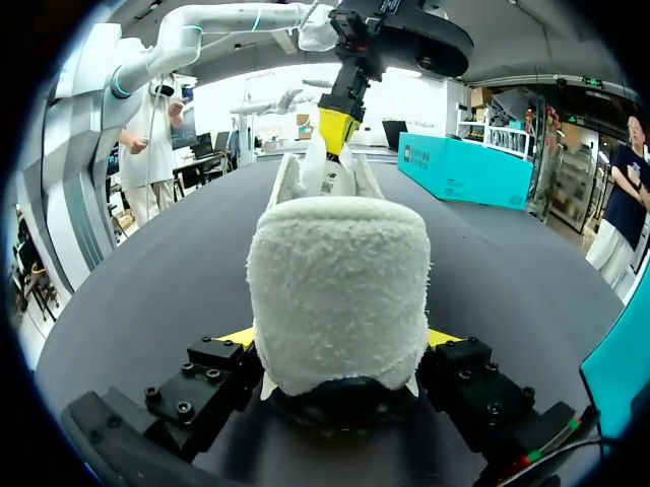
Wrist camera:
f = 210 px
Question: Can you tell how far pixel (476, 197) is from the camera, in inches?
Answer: 16.7 in

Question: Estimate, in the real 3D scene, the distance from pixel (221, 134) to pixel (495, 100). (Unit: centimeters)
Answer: 397.7 cm

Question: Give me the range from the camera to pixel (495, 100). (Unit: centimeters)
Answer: 212.6 cm

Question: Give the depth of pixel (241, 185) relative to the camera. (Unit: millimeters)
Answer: 523 mm

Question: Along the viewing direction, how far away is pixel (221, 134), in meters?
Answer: 1.808 m

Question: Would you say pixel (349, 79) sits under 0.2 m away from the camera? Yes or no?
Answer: Yes

